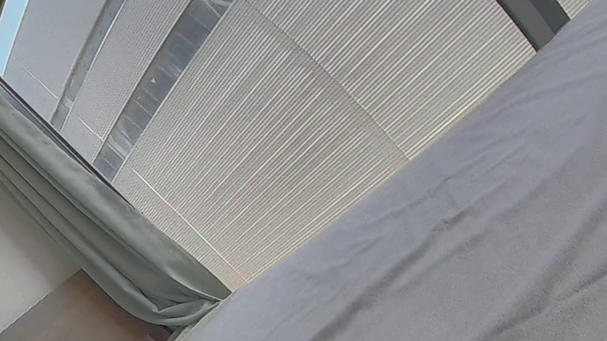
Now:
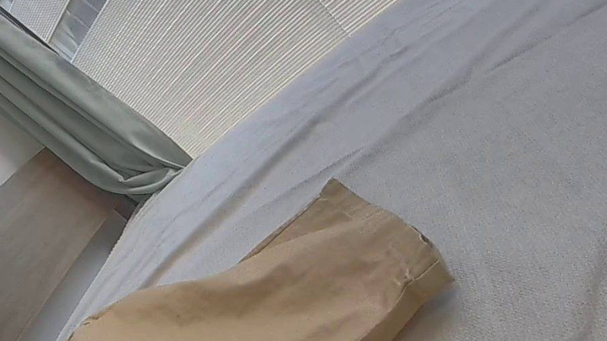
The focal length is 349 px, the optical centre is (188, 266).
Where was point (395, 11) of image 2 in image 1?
[444, 148]
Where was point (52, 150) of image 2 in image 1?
[88, 274]
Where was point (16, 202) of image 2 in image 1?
[47, 324]
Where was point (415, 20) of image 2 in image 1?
[470, 168]
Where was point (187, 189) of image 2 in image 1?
[220, 335]
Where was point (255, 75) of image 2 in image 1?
[295, 209]
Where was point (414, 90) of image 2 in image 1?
[476, 296]
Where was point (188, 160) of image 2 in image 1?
[226, 293]
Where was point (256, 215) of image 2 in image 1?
out of view
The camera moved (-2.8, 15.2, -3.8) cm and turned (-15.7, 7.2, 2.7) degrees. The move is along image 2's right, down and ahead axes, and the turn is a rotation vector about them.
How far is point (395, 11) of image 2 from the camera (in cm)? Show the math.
Match in image 1: (444, 148)
Lens distortion: too large to triangulate
Depth: about 63.2 cm
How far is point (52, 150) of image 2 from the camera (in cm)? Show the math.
Match in image 1: (88, 274)
Lens distortion: too large to triangulate
Depth: about 130.8 cm
